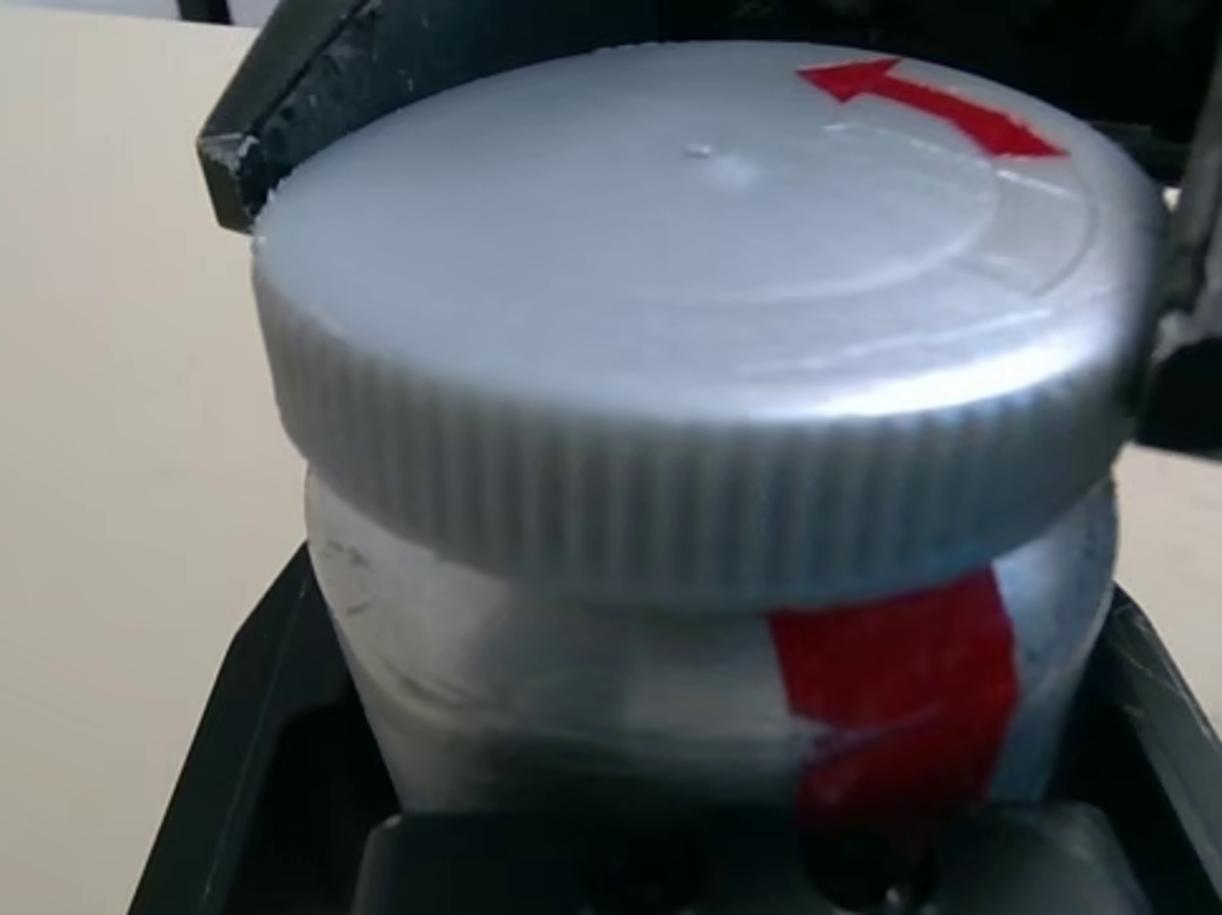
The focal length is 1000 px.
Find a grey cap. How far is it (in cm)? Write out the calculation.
Pixel: (657, 323)
Edges: (262, 324), (1147, 324)
Size in the image = 1147 - 262 = 885 px
Physical size ~ 5.5 cm
Distance from the camera = focal length * physical size / size in the image = 1000 * 5.5 / 885 = 6.2 cm
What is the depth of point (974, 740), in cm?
6.4
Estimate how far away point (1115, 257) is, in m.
0.063
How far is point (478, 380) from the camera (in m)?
0.054
